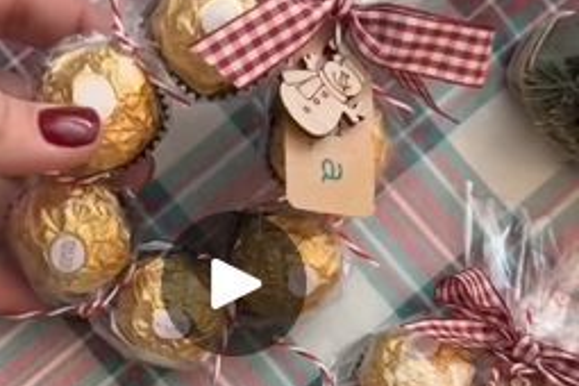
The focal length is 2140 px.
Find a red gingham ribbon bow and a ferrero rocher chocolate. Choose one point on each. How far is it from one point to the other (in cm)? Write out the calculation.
Red gingham ribbon bow: pixel (316, 7), depth ≈ 52.3 cm
Ferrero rocher chocolate: pixel (107, 98), depth ≈ 52.0 cm
Difference in the image plane ≈ 5.6 cm
Depth difference = 52.3 − 52.0 = 0.3 cm
Total distance = √(difference in the image plane² + depth difference²) = √(5.6² + 0.3²) = 5.6 cm
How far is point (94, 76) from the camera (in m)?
0.52
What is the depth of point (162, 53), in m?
0.53
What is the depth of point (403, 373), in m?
0.54
